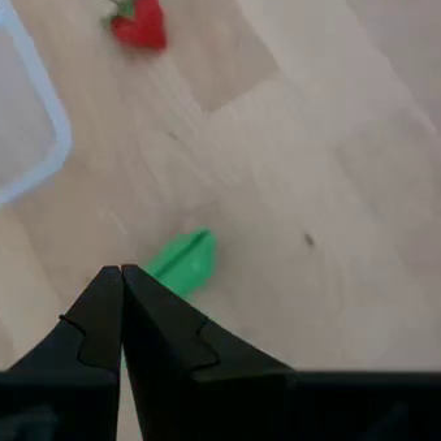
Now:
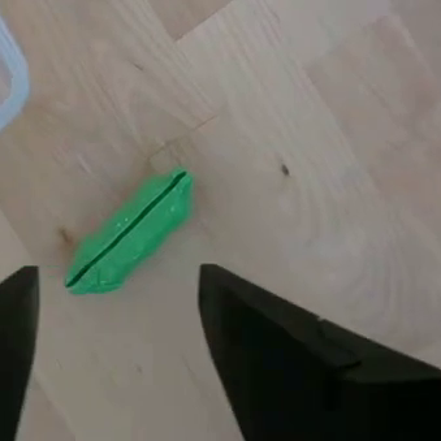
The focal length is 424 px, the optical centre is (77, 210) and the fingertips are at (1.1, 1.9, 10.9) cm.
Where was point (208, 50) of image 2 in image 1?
[237, 125]
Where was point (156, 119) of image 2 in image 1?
[186, 183]
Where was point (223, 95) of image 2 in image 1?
[249, 166]
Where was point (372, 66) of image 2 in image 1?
[396, 151]
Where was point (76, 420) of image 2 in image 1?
out of view
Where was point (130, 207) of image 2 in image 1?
[156, 261]
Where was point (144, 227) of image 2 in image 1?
[168, 281]
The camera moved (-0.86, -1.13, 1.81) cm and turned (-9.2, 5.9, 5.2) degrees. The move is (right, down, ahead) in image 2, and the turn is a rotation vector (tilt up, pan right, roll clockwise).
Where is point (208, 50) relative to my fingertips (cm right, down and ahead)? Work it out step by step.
Match in image 1: (237, 125)
Lens distortion: small
Corrected for the turn = (237, 125) rotated by (9.2, -5.9, -5.2) degrees = (184, 43)
Shift in x = 184 − 208 = -24 px
Pixels from centre = 184 − 77 = 107 px
Depth = (focal length × move right − pixels from centre × move ahead) / shift = (424 × (-0.86) − 107 × 1.81) / (-24) = (-364.64 − 193.67) / (-24) = -558.31 / (-24) = 23.3 cm
Right of the camera = (x − centre x) × depth / focal length = (208 − 77) × 23.3 / 424 = 7.2 cm
Down from the camera = (y − centre y) × depth / focal length = (50 − 210) × 23.3 / 424 = -8.8 cm
From the fingertips = (right, down, depth) − fingertips = (7.2, -8.8, 23.3) − (1.1, 1.9, 10.9) = (6.1, -10.7, 12.4) cm
Between the fingers? no
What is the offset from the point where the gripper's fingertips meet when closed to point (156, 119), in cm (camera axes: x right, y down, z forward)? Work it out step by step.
Match in image 1: (186, 183)
Lens distortion: small
Corrected for the turn = (186, 183) rotated by (9.2, -5.9, -5.2) degrees = (137, 107)
Shift in x = 137 − 156 = -19 px
Pixels from centre = 137 − 77 = 60 px
Depth = (focal length × move right − pixels from centre × move ahead) / shift = (424 × (-0.86) − 60 × 1.81) / (-19) = (-364.64 − 108.6) / (-19) = -473.24 / (-19) = 24.9 cm
Right of the camera = (x − centre x) × depth / focal length = (156 − 77) × 24.9 / 424 = 4.6 cm
Down from the camera = (y − centre y) × depth / focal length = (119 − 210) × 24.9 / 424 = -5.3 cm
From the fingertips = (right, down, depth) − fingertips = (4.6, -5.3, 24.9) − (1.1, 1.9, 10.9) = (3.5, -7.2, 14.0) cm
Between the fingers? no
